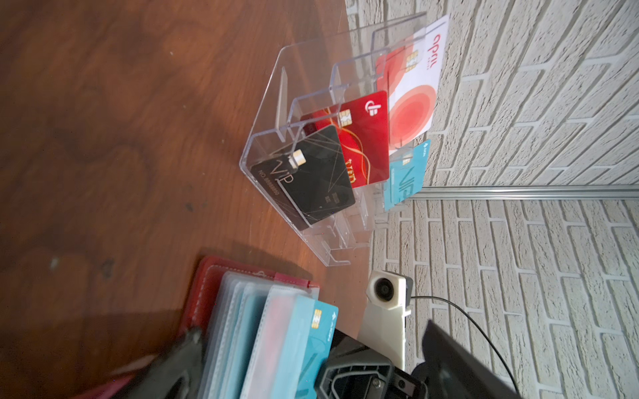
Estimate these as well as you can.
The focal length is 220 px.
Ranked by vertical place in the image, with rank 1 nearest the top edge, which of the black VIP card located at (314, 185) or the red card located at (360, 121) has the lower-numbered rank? the red card
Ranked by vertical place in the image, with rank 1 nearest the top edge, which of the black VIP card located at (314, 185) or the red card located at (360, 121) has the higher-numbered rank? the black VIP card
